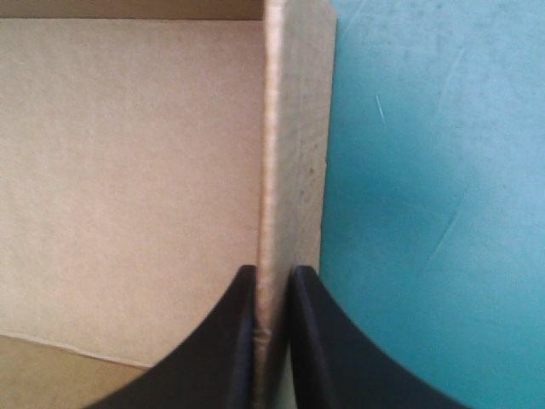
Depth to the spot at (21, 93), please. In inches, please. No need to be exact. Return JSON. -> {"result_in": 8}
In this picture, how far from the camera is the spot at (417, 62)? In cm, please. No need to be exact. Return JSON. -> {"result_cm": 16}
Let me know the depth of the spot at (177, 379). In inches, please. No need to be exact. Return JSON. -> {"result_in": 3}
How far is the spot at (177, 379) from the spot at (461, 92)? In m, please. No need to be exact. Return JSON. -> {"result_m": 0.15}
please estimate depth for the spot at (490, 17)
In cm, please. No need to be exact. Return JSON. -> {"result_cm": 15}
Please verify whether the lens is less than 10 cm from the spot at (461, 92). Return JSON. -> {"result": false}
